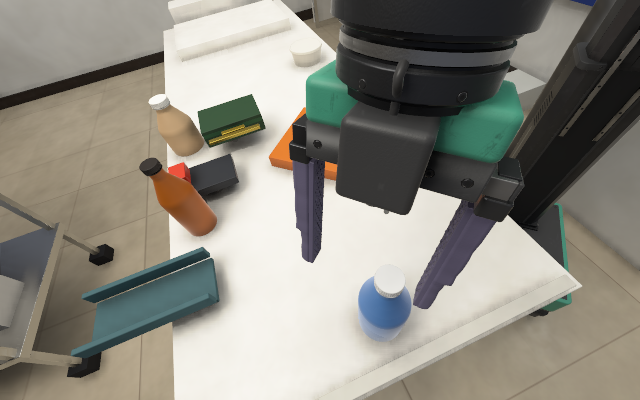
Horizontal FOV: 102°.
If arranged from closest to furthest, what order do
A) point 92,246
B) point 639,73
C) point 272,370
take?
point 272,370 → point 639,73 → point 92,246

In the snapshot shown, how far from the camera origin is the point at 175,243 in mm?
585

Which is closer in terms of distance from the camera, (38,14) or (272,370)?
(272,370)

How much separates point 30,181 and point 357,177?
2938mm

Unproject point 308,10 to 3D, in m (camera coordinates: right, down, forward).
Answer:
(-0.141, -2.326, 3.202)

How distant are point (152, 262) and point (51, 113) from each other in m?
2.454

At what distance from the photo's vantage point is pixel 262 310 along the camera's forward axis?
1.555ft

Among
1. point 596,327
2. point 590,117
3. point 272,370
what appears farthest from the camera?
point 596,327

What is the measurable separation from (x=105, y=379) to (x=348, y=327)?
1305 mm

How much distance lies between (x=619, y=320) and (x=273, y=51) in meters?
1.763

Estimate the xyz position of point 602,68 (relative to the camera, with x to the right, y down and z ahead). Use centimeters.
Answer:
(63.3, -29.4, 58.4)

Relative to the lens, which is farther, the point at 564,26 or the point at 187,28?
the point at 564,26

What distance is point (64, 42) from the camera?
2635 millimetres

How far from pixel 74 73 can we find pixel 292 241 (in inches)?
148.32

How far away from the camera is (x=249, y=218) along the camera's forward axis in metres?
0.601

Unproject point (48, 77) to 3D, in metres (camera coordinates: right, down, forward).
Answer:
(-2.896, -1.307, 2.782)

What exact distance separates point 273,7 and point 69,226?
5.965 ft

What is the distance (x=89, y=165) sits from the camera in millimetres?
2031

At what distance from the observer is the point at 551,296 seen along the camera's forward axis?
0.405 meters

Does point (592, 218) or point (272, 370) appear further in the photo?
point (592, 218)

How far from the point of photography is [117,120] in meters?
2.383

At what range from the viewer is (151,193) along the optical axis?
5.778ft

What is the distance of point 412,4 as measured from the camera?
0.067m
